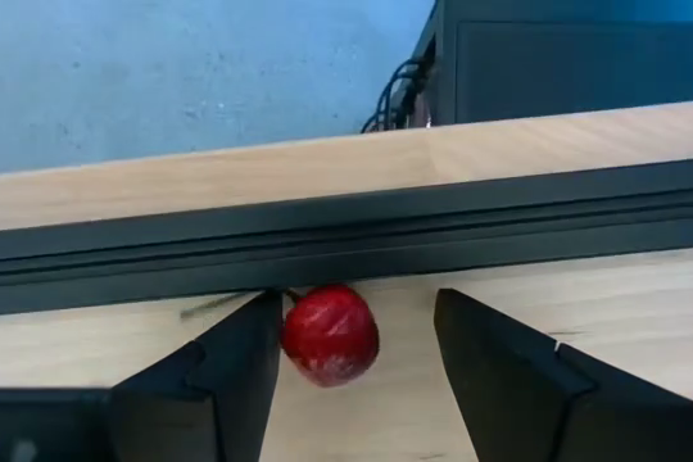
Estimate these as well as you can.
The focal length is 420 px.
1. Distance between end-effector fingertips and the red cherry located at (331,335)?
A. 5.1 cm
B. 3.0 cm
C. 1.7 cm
C
